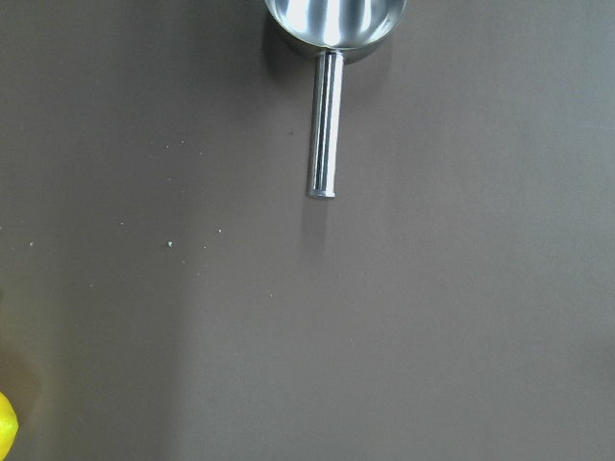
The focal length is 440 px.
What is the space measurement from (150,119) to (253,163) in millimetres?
80

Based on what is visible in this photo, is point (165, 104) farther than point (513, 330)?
No

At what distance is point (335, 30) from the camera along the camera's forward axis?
0.313m

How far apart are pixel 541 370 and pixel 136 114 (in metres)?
0.370

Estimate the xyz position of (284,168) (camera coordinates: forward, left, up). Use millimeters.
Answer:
(333, 18, 45)

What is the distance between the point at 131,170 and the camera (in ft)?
1.061

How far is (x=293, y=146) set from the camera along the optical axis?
333 mm

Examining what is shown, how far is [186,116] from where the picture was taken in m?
0.326

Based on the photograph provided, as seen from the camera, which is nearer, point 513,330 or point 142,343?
point 142,343

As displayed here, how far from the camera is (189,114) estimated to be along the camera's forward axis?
32.6 centimetres

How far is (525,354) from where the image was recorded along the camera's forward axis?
0.355 m

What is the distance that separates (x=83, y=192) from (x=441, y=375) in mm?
304

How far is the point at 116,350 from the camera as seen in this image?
0.326 metres

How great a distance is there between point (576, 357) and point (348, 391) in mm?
188

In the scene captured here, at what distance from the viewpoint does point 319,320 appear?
339 millimetres

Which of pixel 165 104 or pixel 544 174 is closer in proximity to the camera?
pixel 165 104

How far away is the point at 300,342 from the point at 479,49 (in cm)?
26.5

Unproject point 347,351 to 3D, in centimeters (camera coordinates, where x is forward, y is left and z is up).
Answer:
(34.2, -3.0, -9.4)

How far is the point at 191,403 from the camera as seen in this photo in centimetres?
33.2

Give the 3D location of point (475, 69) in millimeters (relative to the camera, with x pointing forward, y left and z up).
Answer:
(344, -129, 124)

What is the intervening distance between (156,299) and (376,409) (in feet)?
0.617
